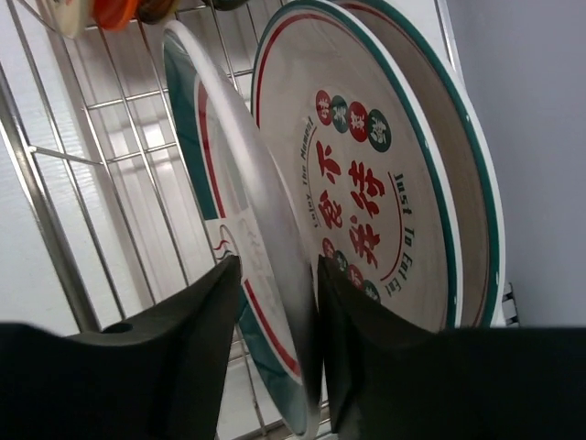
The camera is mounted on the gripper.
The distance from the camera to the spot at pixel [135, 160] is 288 millimeters.
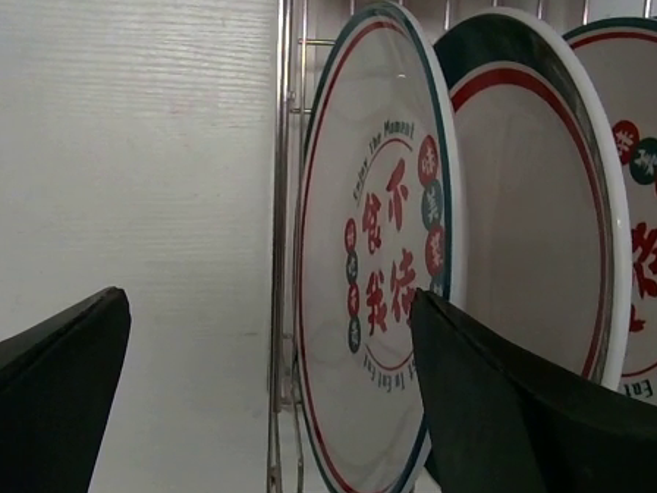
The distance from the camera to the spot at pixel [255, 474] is 389 millimeters.
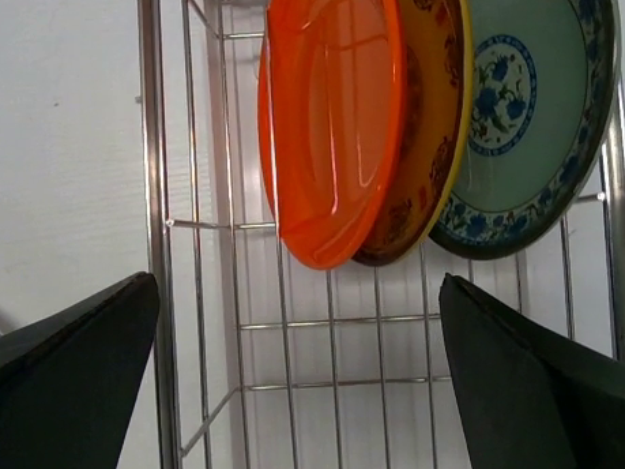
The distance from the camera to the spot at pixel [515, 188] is 231 millimeters.
